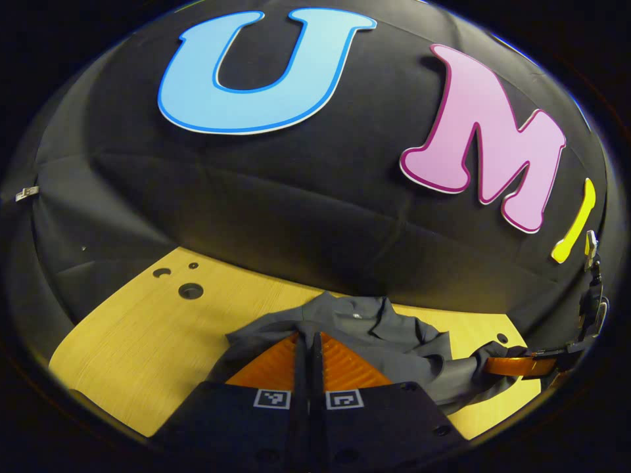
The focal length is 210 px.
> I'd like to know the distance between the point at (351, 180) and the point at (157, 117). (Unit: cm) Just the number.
36.7
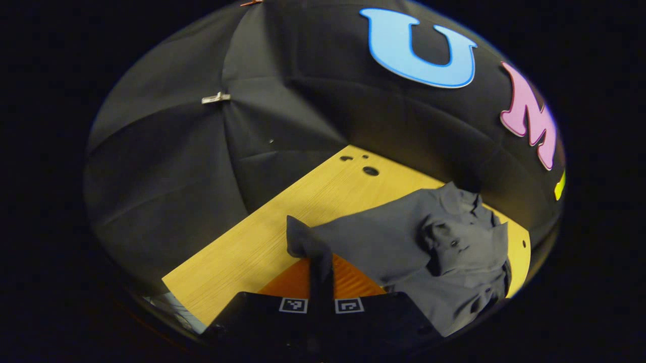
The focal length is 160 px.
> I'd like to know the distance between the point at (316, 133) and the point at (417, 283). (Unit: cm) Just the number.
61.2
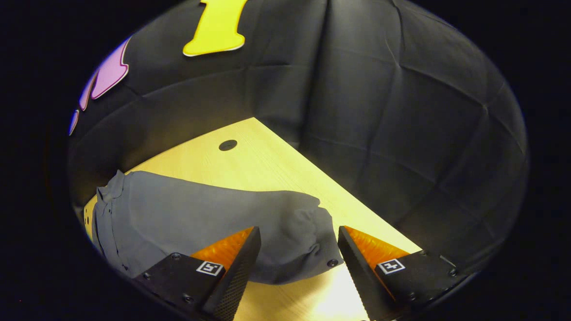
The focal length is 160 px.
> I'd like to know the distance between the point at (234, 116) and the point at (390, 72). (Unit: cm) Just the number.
53.2
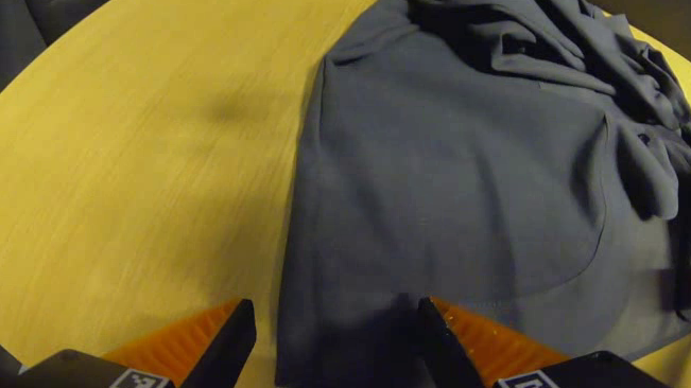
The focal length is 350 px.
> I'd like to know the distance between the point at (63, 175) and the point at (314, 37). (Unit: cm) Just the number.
23.7
